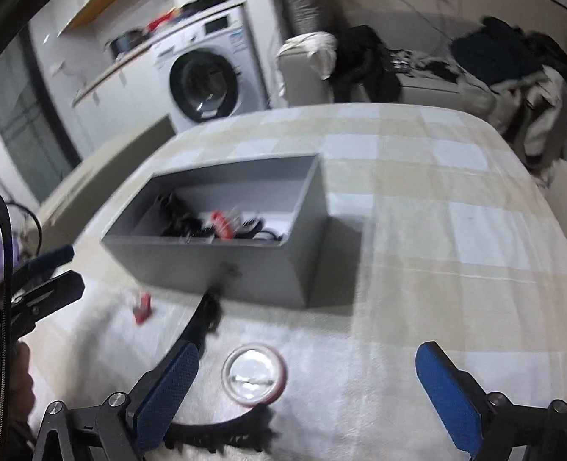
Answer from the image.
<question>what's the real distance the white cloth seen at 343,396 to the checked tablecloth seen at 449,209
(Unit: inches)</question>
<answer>~7.5 inches</answer>
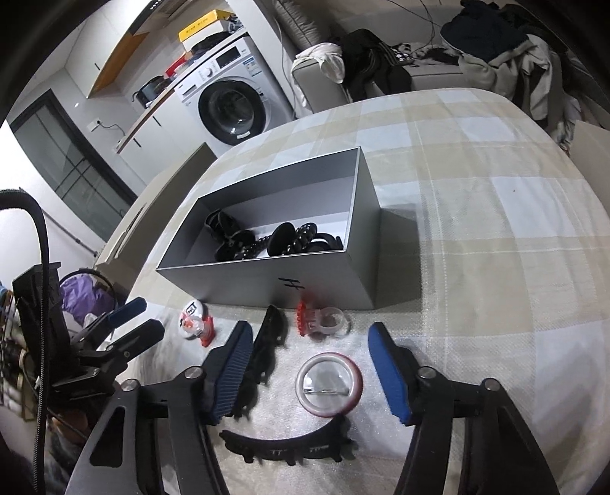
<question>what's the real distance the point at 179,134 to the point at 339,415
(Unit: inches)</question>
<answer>~76.8 inches</answer>
